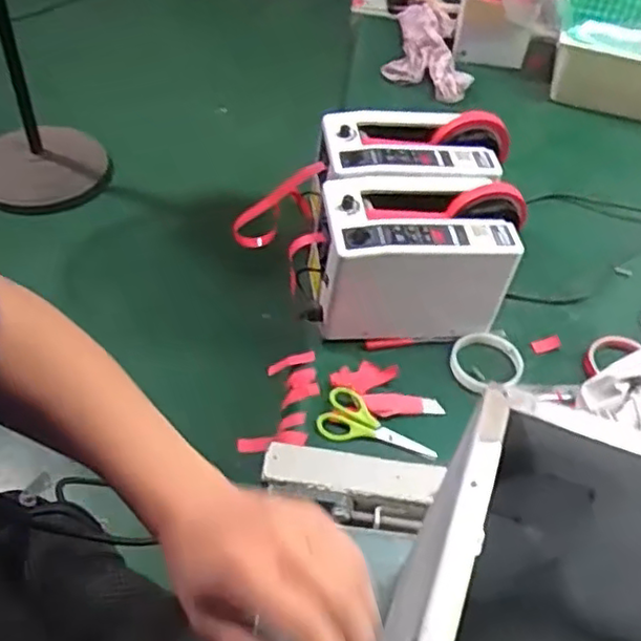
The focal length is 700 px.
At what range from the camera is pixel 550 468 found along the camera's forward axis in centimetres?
47.4

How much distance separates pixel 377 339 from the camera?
0.840 m

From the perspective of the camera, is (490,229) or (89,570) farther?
(490,229)

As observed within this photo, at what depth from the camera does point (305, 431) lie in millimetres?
754

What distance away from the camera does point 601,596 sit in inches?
22.32

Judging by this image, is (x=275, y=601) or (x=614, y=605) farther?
(x=614, y=605)

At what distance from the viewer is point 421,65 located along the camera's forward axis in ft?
4.064

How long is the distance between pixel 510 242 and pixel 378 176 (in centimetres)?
17.0

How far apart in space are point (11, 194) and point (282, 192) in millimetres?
1358

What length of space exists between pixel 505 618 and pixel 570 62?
0.959 meters

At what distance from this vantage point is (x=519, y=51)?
50.37 inches

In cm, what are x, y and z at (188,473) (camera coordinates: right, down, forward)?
(-6.7, 7.8, 35.5)

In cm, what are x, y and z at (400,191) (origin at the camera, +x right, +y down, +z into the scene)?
(9.3, -15.0, 82.2)

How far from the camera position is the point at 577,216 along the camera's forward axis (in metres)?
1.032

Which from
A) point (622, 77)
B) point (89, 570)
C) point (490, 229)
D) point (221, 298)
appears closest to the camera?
point (89, 570)

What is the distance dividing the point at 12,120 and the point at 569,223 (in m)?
1.936

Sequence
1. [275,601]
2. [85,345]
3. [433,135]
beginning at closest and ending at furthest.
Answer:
[275,601]
[85,345]
[433,135]

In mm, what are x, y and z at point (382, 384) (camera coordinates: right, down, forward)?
(71, 73, 798)

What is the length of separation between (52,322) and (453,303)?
0.529 meters

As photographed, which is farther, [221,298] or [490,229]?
[221,298]

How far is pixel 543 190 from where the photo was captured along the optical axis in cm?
103.9

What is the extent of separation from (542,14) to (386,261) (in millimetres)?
742

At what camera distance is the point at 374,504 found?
2.317 feet
